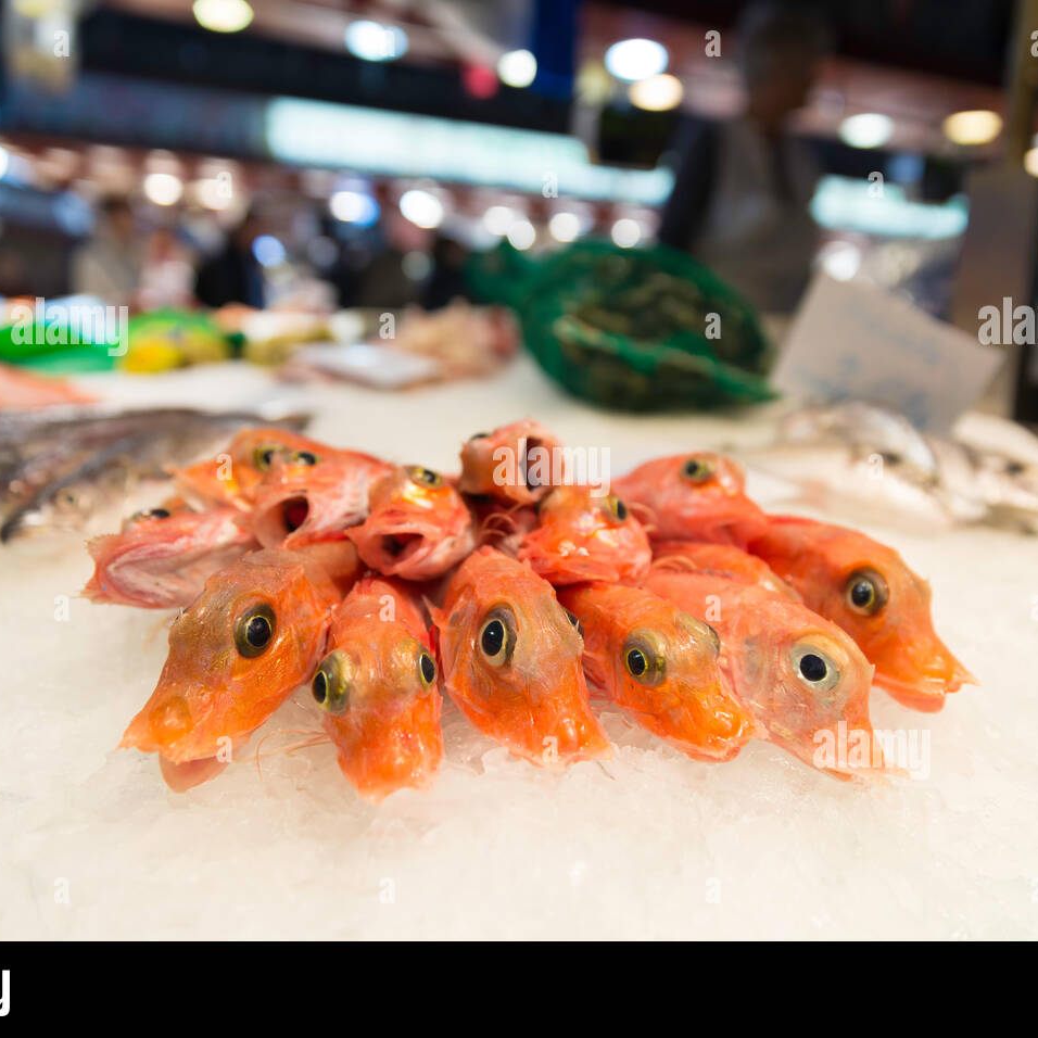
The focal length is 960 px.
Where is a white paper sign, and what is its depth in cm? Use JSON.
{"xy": [882, 356], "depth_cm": 87.9}
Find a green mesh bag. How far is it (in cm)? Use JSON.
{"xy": [632, 325], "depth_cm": 100.3}
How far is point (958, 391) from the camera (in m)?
0.852
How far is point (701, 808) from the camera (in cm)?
45.8
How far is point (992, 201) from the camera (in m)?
1.063
